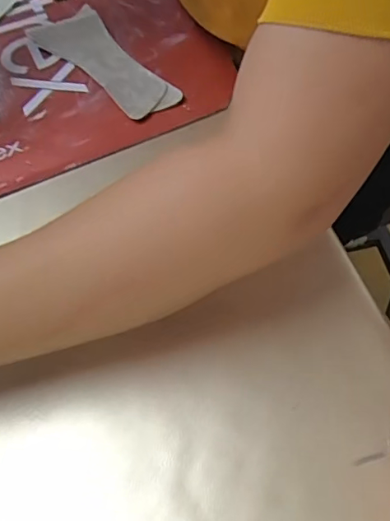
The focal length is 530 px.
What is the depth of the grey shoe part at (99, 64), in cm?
45.0
